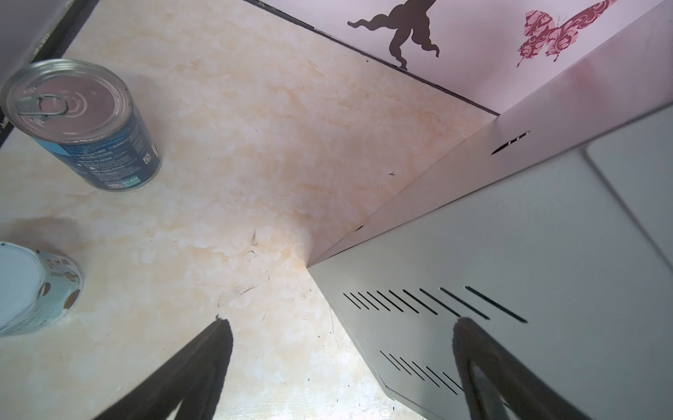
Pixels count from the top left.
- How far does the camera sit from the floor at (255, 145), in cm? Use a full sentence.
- The camera's distance to the floor at (255, 145) comes out to 38.8 cm.
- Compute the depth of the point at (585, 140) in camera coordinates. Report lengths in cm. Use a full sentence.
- In this image, the depth of the point at (585, 140) is roughly 7.2 cm.
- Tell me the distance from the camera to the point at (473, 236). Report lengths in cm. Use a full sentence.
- The point at (473, 236) has a depth from the camera of 11.5 cm.
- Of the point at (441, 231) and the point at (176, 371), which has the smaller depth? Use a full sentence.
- Out of the point at (441, 231) and the point at (176, 371), closest to the camera is the point at (176, 371).
